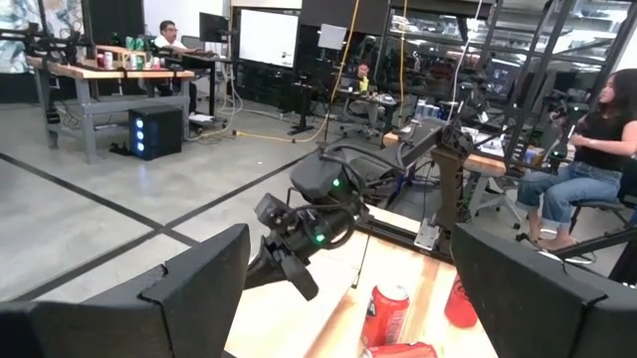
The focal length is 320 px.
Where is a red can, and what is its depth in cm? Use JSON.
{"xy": [388, 306], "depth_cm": 52.3}
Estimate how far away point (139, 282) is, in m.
0.065
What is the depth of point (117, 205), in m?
2.285
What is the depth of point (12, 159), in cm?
272.3
